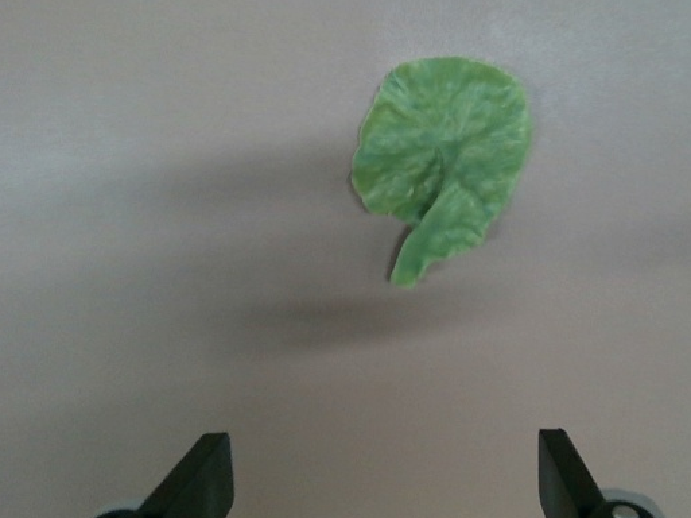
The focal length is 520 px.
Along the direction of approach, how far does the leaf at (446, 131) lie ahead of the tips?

7.0 inches.

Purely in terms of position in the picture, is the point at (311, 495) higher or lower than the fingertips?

Lower.

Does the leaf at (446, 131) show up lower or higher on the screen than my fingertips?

Higher.

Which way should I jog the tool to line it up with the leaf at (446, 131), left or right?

Right.

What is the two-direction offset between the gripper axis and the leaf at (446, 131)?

Right by 1.1 inches, then up by 4.4 inches.

